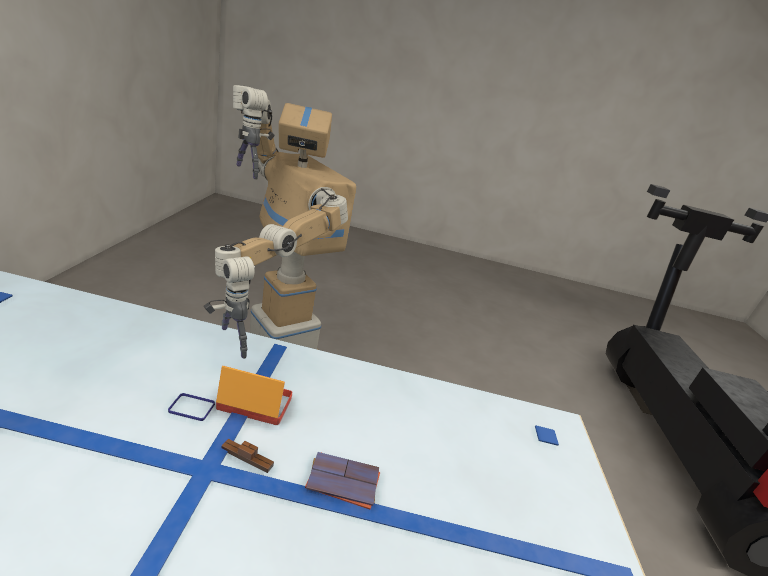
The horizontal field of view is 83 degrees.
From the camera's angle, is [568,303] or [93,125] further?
[568,303]

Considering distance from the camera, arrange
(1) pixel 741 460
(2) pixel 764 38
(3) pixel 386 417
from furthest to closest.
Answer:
(2) pixel 764 38
(1) pixel 741 460
(3) pixel 386 417

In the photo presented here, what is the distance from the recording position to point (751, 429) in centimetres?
213.5

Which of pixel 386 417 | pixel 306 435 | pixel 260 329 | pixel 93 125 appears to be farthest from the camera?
pixel 93 125

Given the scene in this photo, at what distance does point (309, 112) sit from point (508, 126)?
11.608 ft

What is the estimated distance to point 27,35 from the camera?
97.45 inches

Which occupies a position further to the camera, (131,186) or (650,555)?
(131,186)

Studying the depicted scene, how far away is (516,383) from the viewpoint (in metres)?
3.149

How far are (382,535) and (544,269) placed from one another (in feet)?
15.302

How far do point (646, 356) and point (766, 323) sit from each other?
3.120 meters

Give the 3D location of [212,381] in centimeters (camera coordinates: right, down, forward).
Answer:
(-55.6, 30.3, 140.7)

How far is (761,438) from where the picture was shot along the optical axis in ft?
6.796

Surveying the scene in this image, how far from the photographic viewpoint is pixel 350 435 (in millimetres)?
1331

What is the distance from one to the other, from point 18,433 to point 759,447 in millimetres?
2912

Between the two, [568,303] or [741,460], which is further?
[568,303]

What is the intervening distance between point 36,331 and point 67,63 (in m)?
2.254

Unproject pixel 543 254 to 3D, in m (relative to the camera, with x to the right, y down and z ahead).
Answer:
(1.892, -0.397, 5.152)

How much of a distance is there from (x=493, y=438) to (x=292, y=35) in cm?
450.2

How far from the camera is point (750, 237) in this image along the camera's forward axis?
3.061m

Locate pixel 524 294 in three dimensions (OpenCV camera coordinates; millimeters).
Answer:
(1481, 68, 4579)

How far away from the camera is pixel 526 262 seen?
17.129ft

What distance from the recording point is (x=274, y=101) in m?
4.756

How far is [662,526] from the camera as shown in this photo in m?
2.297
